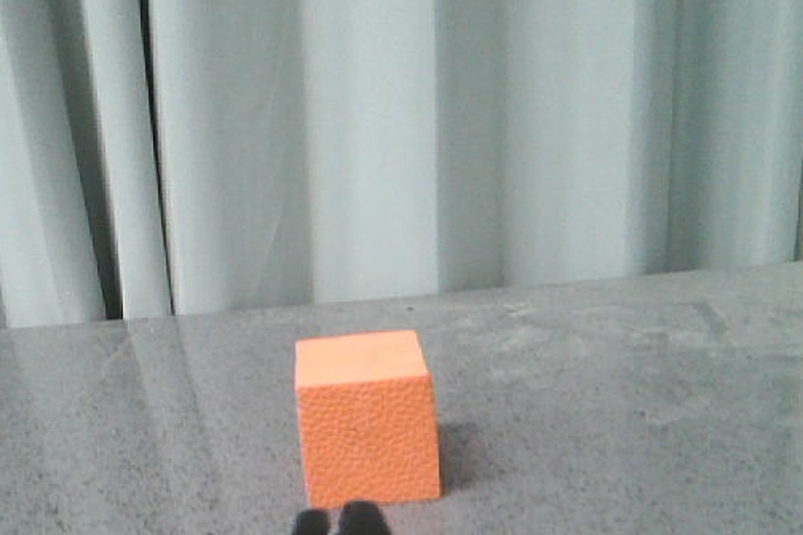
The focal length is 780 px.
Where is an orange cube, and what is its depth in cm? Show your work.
Location: (366, 401)
Edge pixels: (298, 424), (435, 412)
Size in pixels = √((435 - 298)² + (424 - 412)²) = 138 px
Actual size ≈ 5.9 cm
Depth = focal length × actual size / size in pixels = 780 × 5.9 / 138 = 33.3 cm
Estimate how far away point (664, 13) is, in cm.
60.6
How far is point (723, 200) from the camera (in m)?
0.661
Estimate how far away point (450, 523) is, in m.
0.332
